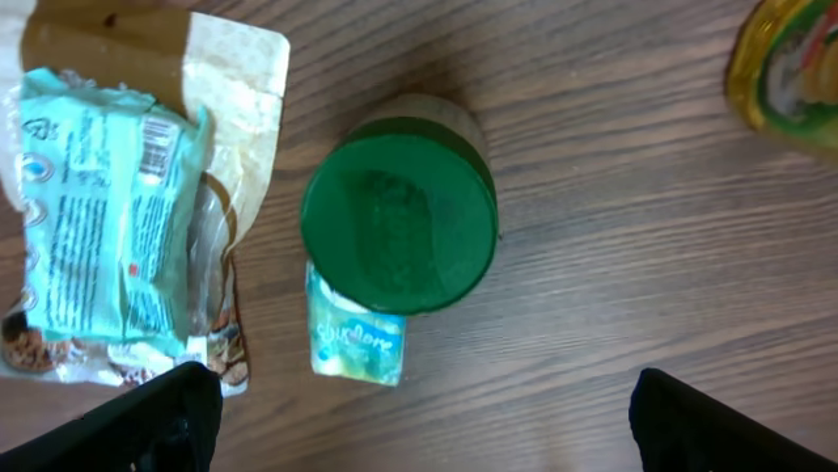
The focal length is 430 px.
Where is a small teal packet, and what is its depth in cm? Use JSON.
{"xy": [356, 340], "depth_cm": 23.4}
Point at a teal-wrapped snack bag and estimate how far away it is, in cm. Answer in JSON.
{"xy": [119, 211], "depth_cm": 19.6}
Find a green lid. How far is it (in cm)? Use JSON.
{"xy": [400, 216], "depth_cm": 13.6}
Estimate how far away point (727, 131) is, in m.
0.19
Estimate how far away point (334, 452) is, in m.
0.32
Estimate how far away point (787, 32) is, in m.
0.15
